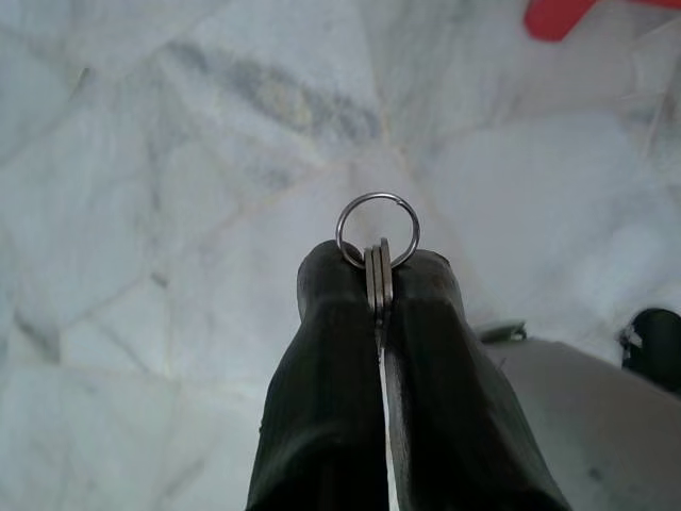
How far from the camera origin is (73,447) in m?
0.786

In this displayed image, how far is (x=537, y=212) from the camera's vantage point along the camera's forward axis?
626 millimetres

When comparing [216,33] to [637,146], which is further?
[216,33]

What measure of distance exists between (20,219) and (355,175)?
2.128ft

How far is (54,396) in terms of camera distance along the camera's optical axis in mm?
791

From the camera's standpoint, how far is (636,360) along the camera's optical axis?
1.961 feet

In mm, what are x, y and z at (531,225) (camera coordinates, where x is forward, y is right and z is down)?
(626, 274, -44)

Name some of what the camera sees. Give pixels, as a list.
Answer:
- key ring (378, 228)

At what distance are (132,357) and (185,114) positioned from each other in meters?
0.430

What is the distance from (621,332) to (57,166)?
3.235 feet

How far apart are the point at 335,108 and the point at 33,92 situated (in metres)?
0.603

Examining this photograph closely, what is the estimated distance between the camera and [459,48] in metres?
0.652

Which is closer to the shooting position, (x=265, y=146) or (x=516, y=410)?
(x=516, y=410)

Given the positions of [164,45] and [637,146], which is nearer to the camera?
[637,146]

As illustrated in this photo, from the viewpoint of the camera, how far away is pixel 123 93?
29.84 inches

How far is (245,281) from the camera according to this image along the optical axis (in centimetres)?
70.8

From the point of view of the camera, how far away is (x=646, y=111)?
0.614 metres

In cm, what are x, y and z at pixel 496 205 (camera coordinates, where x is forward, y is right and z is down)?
(63.3, 22.5, -7.3)
